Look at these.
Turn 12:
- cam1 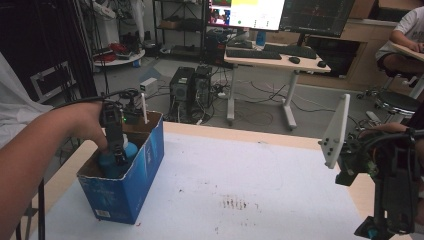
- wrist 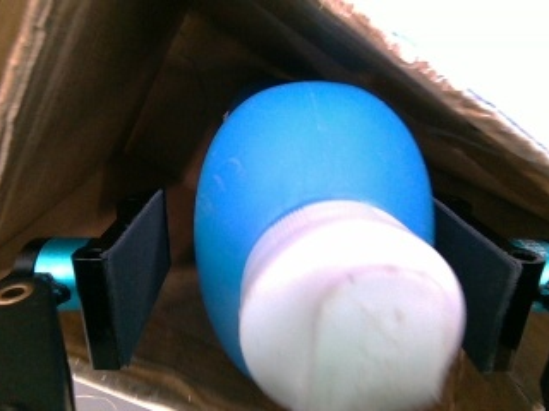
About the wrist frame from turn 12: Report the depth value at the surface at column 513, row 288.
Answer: I'd say 3 inches.
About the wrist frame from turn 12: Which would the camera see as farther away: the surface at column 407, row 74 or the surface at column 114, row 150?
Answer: The surface at column 114, row 150 sits farther back.
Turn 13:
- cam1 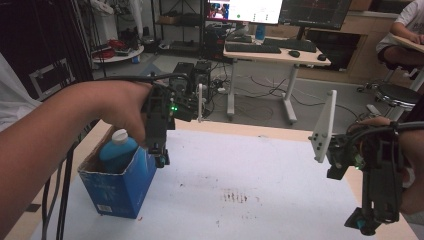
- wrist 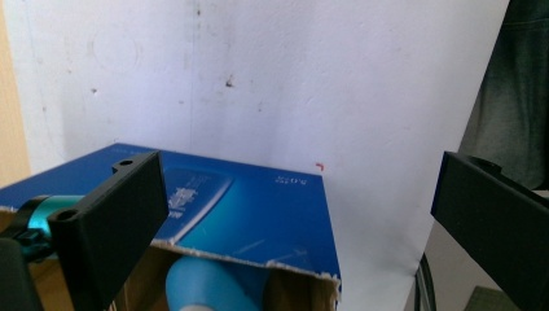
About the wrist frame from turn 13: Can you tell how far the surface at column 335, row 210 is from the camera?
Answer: Approximately 13 inches.
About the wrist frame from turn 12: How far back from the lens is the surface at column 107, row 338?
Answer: Its depth is about 3 inches.
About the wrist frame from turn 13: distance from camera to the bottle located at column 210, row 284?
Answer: 7 inches.
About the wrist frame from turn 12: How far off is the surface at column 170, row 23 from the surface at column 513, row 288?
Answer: Looks like 7 inches.
